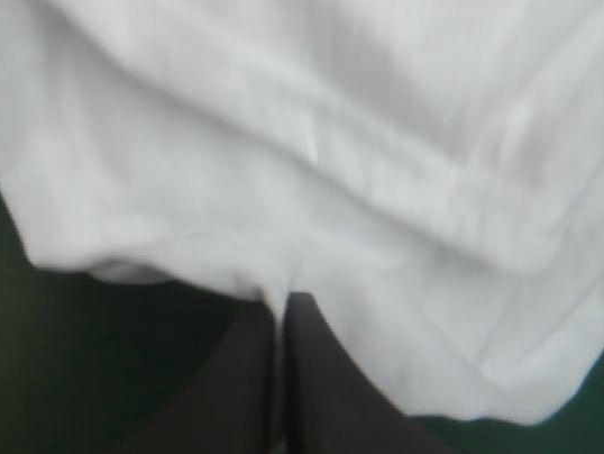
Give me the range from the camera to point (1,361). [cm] Along the camera's viewing axis, point (1,361) is 16.0 cm out.
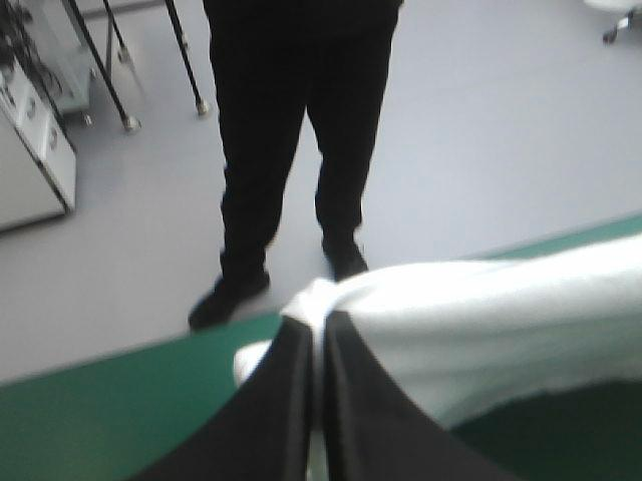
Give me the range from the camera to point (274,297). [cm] Along the camera's viewing axis, point (274,297) is 136.0 cm out.
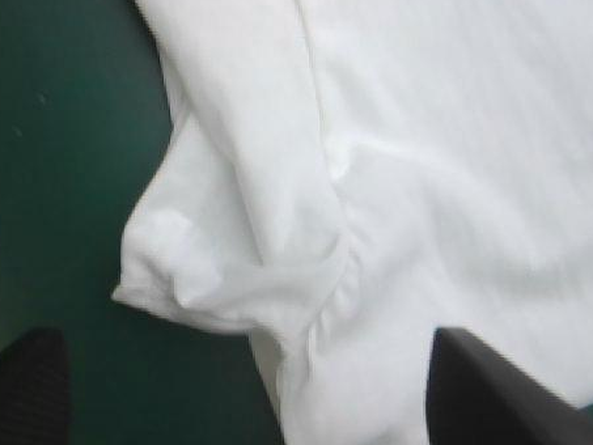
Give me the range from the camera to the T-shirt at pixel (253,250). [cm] Along the camera's viewing axis, the T-shirt at pixel (253,250) is 22.5 cm out.
